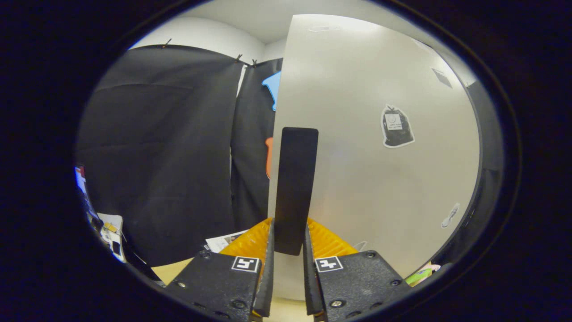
- how far between the surface at (355, 133) and the surface at (185, 136)
Measure in m. A rough figure will do.
- 0.83m.
- how far between the surface at (386, 143) and the surface at (292, 189)
Measure in m. A rough figure will do.
- 0.13m.
- how far between the surface at (330, 116) and the surface at (396, 116)
Measure in m. A rough figure will do.
- 0.09m.
- Depth to the surface at (185, 136), please. Measure in m. A rough figure will do.
- 0.64m.
- What's the depth of the surface at (355, 133) in this frame in m? A rough figure will do.
- 0.15m.
- Depth reading at the surface at (386, 143) in m? A rough figure will do.
- 0.14m.
- Depth to the surface at (396, 116), please. Measure in m. A rough figure will do.
- 0.13m.
